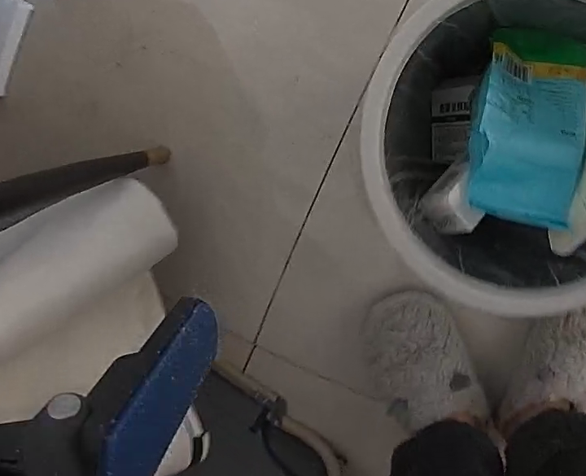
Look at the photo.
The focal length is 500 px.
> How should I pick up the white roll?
Grip it gently around its sides so it isn't crushed.
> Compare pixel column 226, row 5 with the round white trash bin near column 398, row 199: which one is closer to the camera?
The round white trash bin near column 398, row 199
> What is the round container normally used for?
Holding trash
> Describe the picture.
A view down at a tiled floor shows a round white bin with packaging in it, a person's feet in fuzzy slippers, and a white roll near a blue gripper jaw.
